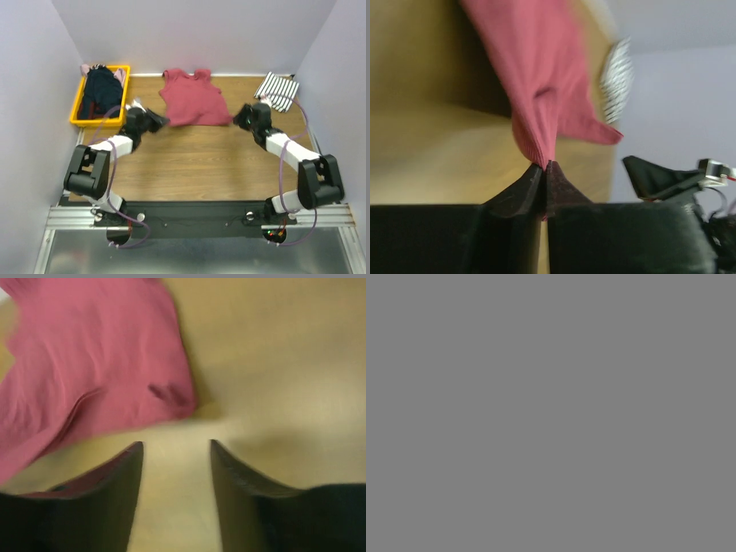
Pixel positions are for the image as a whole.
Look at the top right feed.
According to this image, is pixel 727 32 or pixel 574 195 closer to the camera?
pixel 574 195

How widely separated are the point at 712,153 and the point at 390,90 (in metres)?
0.815

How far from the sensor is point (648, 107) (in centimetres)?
79.1

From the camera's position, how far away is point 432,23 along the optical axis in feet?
0.653

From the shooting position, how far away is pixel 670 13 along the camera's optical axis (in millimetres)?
578

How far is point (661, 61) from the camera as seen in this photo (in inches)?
30.90

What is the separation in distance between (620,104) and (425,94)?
603 mm

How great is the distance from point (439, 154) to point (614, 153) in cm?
65.1

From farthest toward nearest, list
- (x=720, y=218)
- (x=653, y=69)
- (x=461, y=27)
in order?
(x=653, y=69), (x=720, y=218), (x=461, y=27)

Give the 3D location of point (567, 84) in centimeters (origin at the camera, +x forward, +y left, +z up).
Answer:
(40.9, -2.3, 10.2)

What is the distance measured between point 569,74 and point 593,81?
15.3 cm

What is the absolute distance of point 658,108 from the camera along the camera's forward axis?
776mm

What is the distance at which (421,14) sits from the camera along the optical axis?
0.191m

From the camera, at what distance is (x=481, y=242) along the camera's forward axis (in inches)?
1.27

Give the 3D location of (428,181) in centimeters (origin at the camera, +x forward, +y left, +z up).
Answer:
(21.0, 11.9, -3.9)

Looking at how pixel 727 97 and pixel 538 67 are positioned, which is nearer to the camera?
pixel 538 67

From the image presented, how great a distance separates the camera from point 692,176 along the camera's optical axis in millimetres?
368
